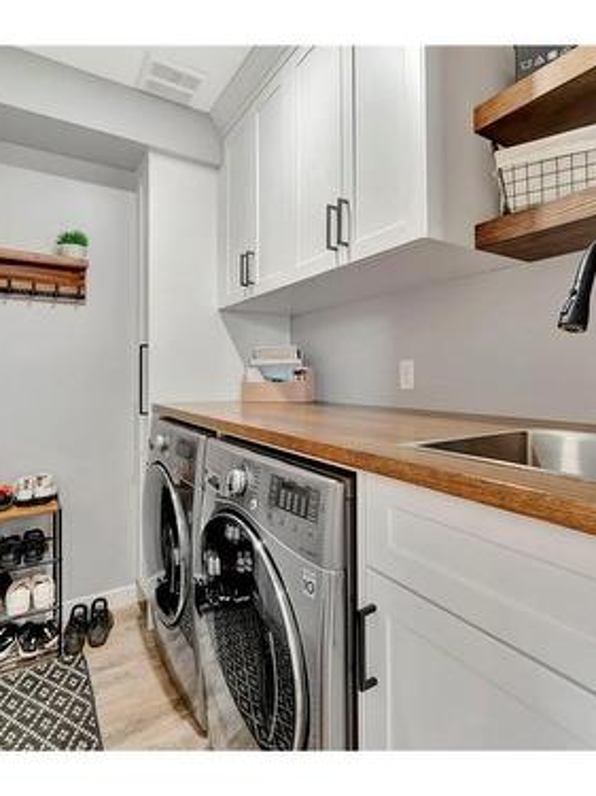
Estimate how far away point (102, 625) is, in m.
1.95
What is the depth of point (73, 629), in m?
1.88
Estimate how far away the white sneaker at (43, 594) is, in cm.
185.2
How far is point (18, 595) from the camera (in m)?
1.79
